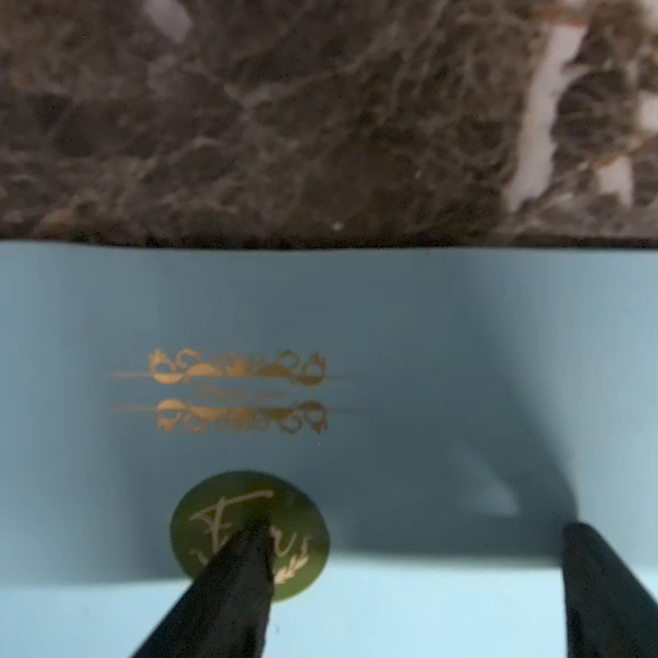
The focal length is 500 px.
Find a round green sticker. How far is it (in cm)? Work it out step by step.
Location: (213, 524)
Edges: (174, 510), (328, 553)
Size in the image = √((328 - 174)² + (553 - 510)²) = 160 px
Actual size ≈ 2.9 cm
Distance = focal length × actual size / size in the image = 500 × 2.9 / 160 = 9.1 cm
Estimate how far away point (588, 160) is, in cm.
7.5
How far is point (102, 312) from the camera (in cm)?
8.0
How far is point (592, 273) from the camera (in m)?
0.080
